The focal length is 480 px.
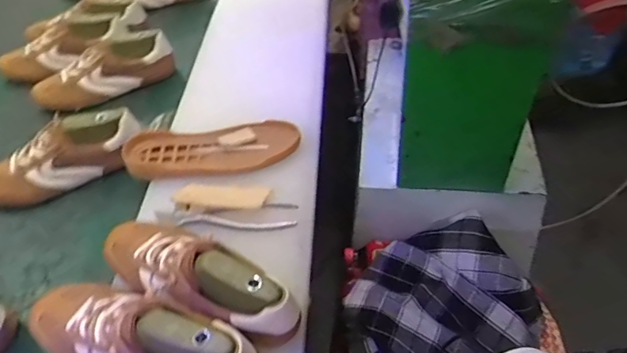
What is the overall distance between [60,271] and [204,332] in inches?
13.68

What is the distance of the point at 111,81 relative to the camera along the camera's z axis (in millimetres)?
908

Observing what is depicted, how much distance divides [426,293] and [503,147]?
10.20 inches

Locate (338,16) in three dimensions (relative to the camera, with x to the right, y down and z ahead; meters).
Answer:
(0.087, -0.559, 1.668)

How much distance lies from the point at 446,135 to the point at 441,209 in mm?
166

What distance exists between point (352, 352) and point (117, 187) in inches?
18.26

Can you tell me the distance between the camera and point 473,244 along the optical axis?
0.730 m

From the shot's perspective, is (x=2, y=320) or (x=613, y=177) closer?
(x=2, y=320)

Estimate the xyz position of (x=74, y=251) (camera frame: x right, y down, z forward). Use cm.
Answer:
(-35.4, 11.1, 70.7)

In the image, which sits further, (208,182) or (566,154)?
(566,154)

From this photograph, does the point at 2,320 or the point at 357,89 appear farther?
the point at 357,89

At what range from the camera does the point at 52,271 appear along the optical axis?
68.4 cm

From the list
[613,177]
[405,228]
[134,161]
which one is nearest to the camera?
[134,161]

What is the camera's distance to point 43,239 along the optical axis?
729 millimetres

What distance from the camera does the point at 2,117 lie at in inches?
47.04

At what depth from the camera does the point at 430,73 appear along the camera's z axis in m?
0.604

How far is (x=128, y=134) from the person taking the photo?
778 millimetres

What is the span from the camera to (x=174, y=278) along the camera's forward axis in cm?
50.1

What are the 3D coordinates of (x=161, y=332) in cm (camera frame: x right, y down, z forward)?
(-14.2, 14.6, 44.8)

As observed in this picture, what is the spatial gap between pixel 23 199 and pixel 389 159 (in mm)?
601

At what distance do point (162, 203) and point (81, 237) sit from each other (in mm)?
154

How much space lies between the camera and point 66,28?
0.983m

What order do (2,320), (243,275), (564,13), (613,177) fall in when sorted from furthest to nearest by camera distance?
1. (613,177)
2. (2,320)
3. (564,13)
4. (243,275)
